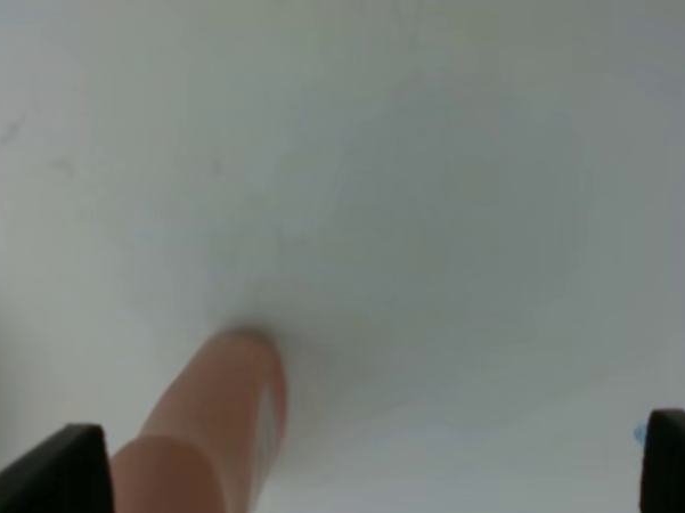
Q1. How much do the fingers need to go left or right to get in line with the bottle?
A1. left 1.6 inches

Q2. wrist cam says up or down from the tool axis for the bottle?
A2. down

Q3. How much does the wrist need to advance for the fingertips to be even with the bottle?
A3. around 0.9 inches

